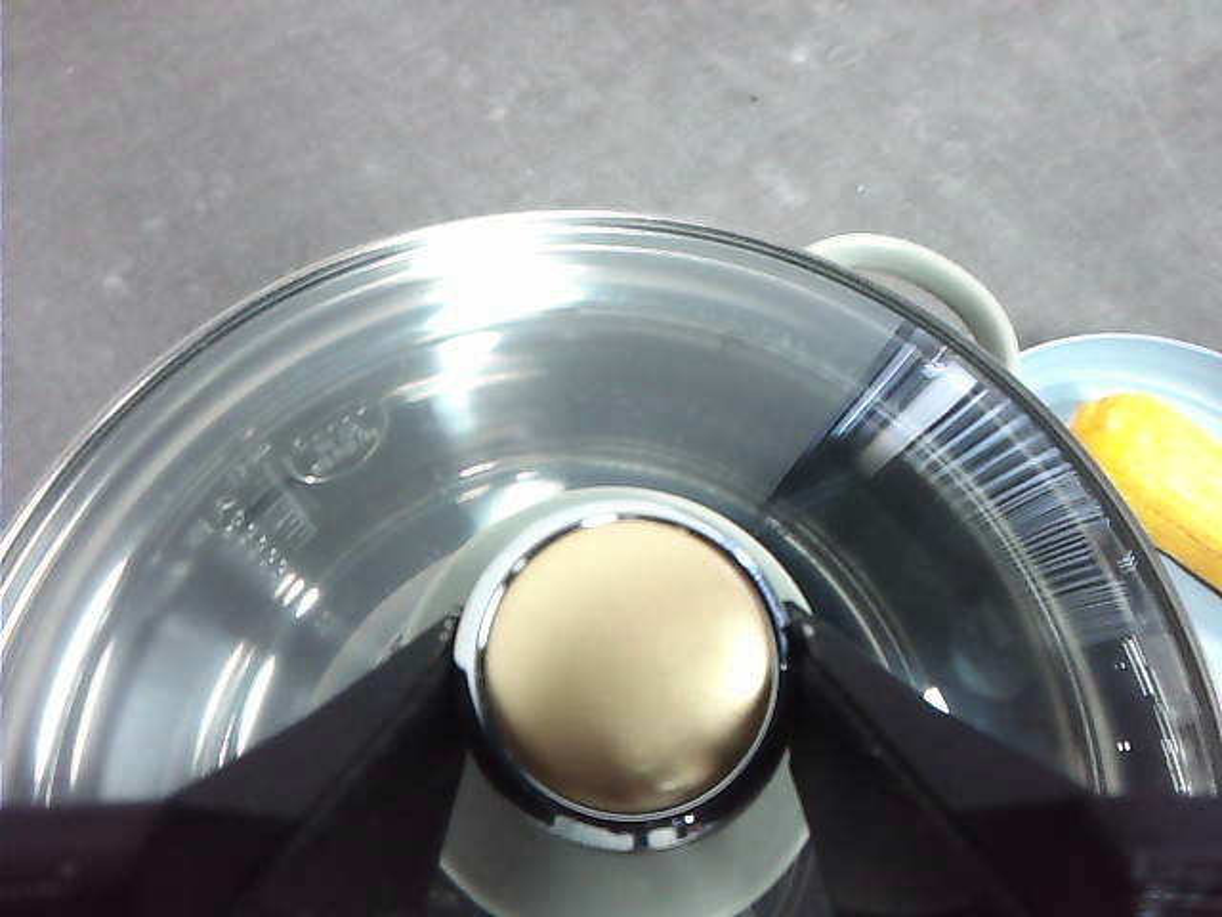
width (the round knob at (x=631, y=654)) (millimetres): 35
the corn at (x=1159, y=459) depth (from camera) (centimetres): 31.6
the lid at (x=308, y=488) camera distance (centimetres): 20.6
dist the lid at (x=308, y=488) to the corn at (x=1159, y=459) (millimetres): 291
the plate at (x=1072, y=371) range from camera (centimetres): 35.5
